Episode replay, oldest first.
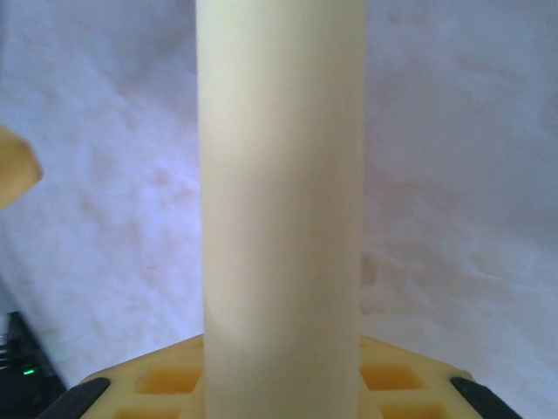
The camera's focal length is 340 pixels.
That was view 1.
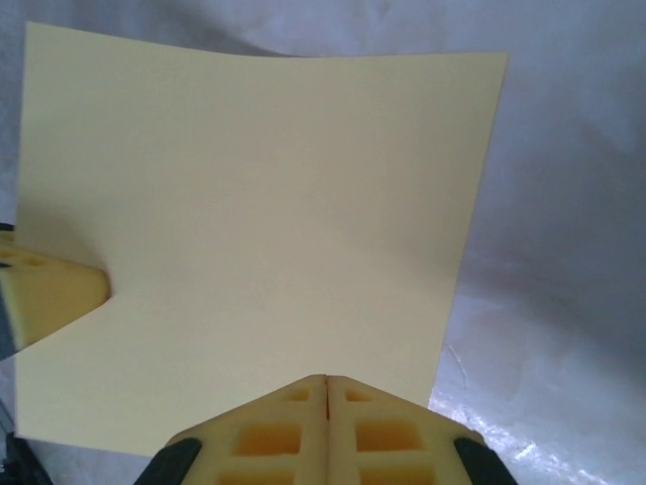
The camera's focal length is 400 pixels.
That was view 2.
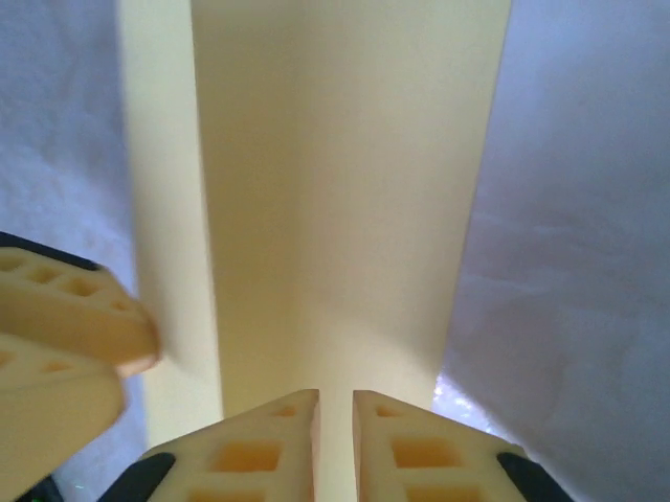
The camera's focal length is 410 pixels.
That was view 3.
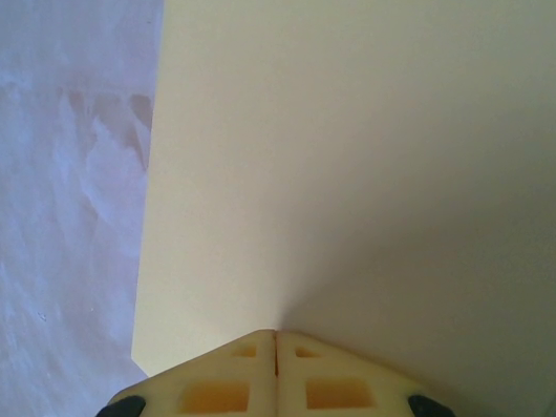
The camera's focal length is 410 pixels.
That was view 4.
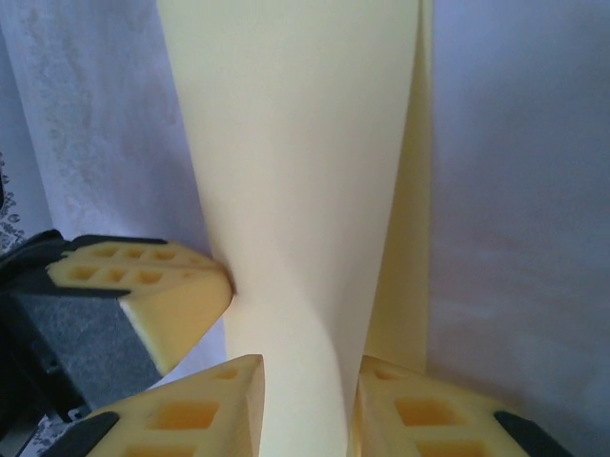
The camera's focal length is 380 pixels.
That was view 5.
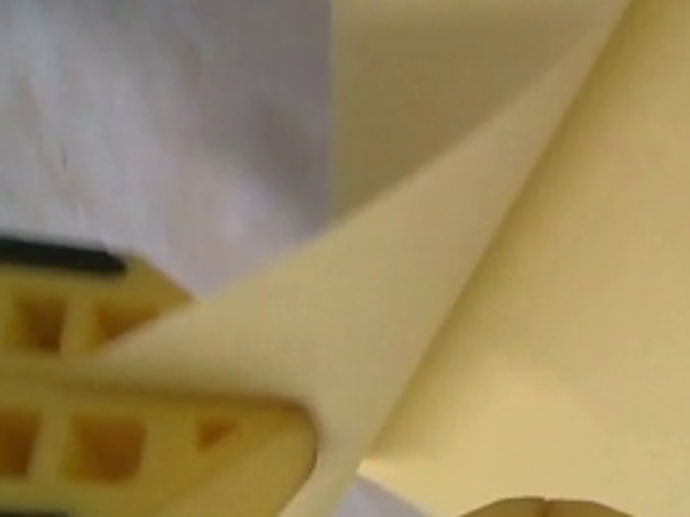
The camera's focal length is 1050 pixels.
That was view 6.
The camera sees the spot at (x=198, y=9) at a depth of 24.6 cm.
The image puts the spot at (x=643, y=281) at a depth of 14.9 cm.
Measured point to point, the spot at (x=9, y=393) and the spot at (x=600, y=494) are 8.8 cm apart.
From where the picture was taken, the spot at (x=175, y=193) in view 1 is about 24.1 cm away.
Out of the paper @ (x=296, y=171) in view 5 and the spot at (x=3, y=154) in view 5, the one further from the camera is the spot at (x=3, y=154) in view 5.
